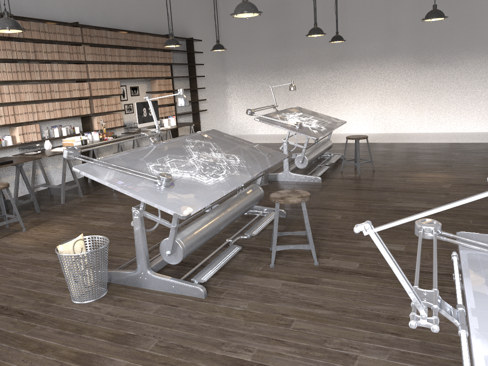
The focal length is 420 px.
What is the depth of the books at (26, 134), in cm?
573.6
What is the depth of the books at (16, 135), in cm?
561.0
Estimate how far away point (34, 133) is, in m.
5.83
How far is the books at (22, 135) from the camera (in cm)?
567.2
